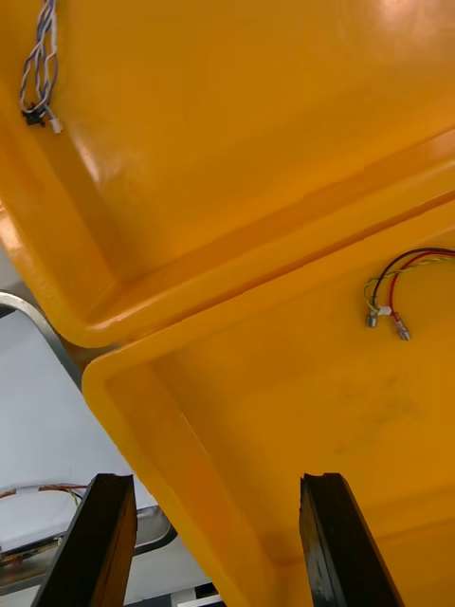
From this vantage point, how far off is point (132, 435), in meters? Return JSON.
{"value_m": 0.237}
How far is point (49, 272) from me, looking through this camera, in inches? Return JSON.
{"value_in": 8.1}
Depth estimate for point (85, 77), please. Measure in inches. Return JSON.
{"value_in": 9.1}
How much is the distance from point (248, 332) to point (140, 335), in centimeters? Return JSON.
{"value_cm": 9.1}
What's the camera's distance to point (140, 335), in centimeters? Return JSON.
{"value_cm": 21.9}
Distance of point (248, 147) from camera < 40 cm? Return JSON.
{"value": true}
